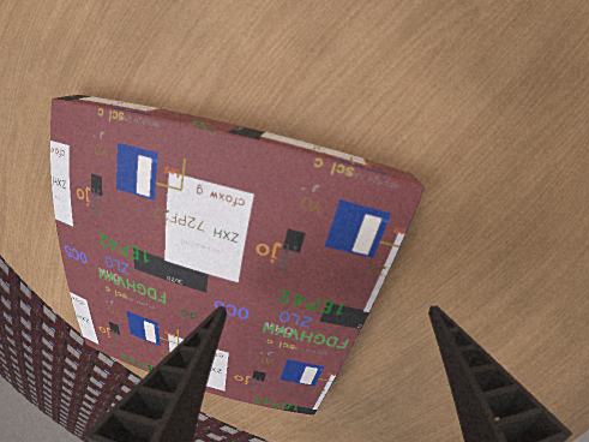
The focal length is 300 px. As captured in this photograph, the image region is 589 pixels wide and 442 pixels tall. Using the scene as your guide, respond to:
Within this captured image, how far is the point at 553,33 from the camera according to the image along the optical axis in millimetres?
89

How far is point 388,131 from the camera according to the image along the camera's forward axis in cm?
12.2

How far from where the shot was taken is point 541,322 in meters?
0.16

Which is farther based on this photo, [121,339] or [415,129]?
[121,339]

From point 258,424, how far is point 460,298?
0.684ft

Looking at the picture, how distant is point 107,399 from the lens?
1.67 metres

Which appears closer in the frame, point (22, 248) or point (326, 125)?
point (326, 125)

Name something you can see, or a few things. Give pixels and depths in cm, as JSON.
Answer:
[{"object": "box", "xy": [222, 239], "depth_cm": 12.8}]

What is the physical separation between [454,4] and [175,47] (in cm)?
12.5

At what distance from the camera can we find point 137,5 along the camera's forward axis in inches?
4.16

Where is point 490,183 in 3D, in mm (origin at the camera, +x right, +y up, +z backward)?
(96, 18, -126)

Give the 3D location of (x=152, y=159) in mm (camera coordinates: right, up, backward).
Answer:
(-59, 25, -115)

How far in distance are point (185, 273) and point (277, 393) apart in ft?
0.33

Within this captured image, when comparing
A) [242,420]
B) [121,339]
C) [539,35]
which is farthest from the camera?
[242,420]

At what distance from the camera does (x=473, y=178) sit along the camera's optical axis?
12.7 centimetres

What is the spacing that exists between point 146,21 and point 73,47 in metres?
0.05

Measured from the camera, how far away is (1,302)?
4.663 feet

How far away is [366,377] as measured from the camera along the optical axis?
0.19 m
